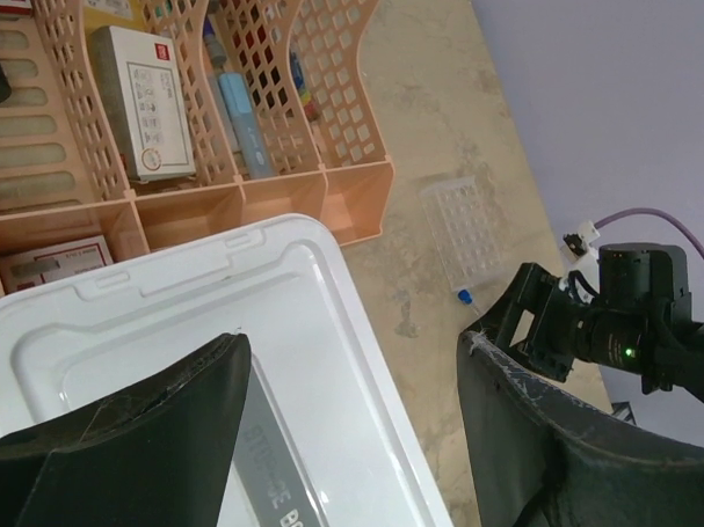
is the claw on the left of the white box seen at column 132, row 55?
No.
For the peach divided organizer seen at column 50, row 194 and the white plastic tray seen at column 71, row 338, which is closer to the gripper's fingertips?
The white plastic tray.
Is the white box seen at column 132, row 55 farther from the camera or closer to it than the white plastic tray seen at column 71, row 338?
Farther.
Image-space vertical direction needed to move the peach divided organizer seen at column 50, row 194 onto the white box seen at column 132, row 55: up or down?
Up.
